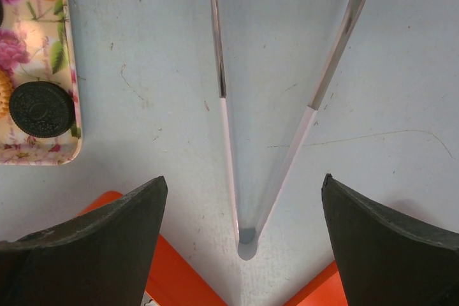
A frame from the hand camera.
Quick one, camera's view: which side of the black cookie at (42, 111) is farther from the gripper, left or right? left
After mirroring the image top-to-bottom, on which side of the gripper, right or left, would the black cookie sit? left
